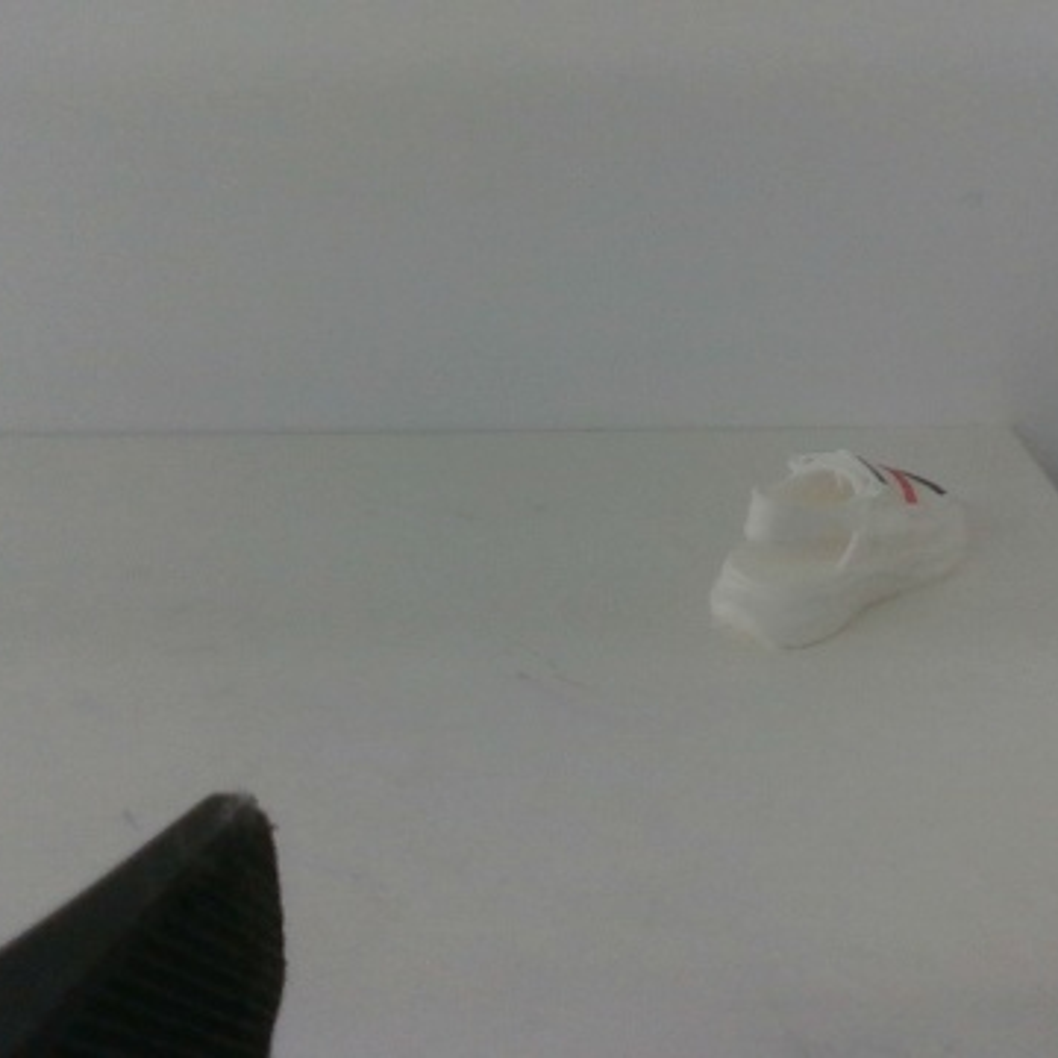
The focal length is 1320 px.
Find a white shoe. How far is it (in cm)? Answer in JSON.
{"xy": [853, 527], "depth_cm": 47.7}
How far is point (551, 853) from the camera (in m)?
0.372
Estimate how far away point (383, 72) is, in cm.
58.1
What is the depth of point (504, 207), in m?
0.608
